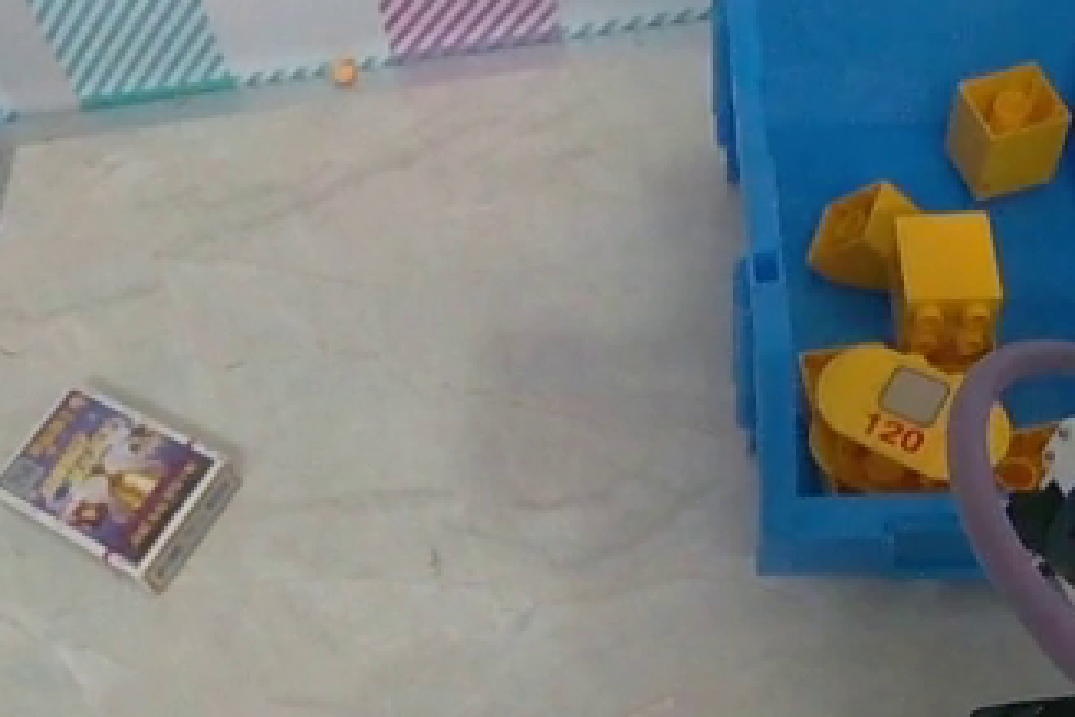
Input: To land on the small printed card box seen at (119, 485), should the tray seen at (770, 241) move up or down on screen?
Output: down
Input: I need the small printed card box seen at (119, 485) at the tray seen at (770, 241). Do I move it left or right in the picture?
Output: right
Input: Given a maximum jaw aperture of 10 cm, is the small printed card box seen at (119, 485) too wide to be grasped between the jaws? Reply YES or NO.
Output: NO
